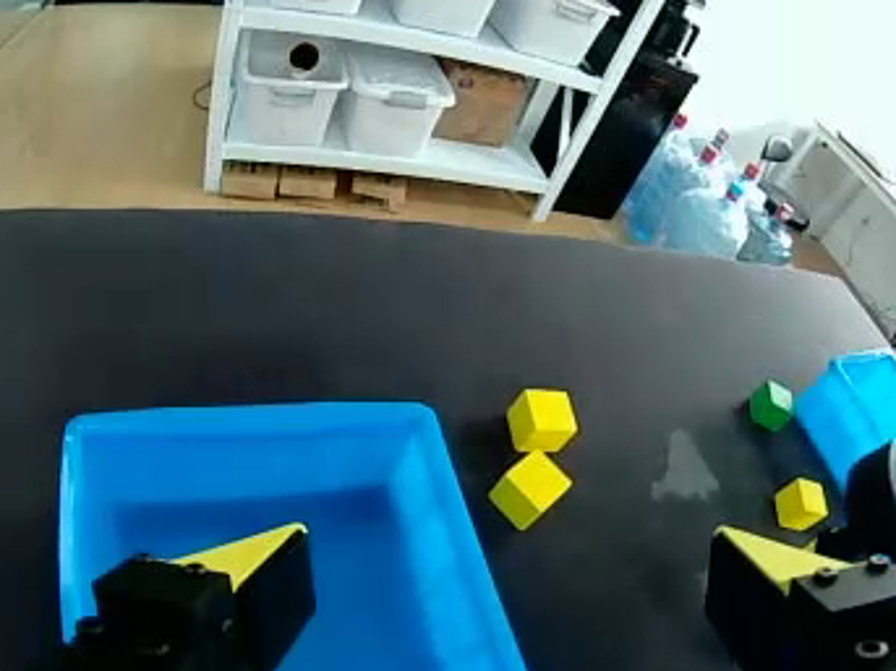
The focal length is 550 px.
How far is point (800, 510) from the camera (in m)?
0.374
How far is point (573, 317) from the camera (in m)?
0.455
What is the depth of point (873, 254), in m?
2.716
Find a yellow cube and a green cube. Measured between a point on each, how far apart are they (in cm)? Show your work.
Yellow cube: at (531, 481), depth ≈ 30.0 cm
Green cube: at (771, 403), depth ≈ 44.6 cm
Difference across the image ≈ 22.1 cm
Depth difference = 44.6 − 30.0 = 14.6 cm
Total distance = √(difference across the image² + depth difference²) = √(22.1² + 14.6²) = 26.5 cm
